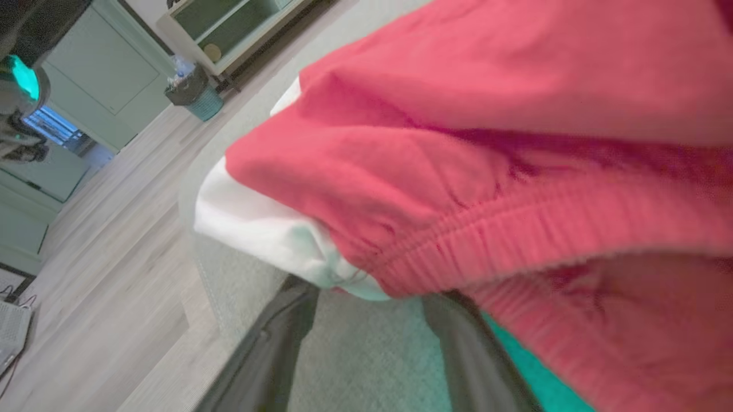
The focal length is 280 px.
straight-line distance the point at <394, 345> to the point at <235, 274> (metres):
0.136
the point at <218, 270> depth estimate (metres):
0.212
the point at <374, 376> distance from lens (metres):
0.106
